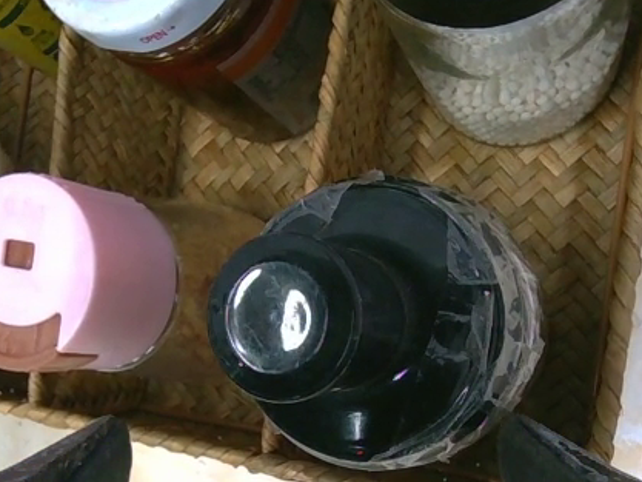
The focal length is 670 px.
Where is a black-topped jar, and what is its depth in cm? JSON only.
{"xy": [373, 304], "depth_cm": 9.9}
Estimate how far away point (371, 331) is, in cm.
9.9
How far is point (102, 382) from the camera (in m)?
0.240
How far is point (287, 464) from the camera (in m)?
0.182
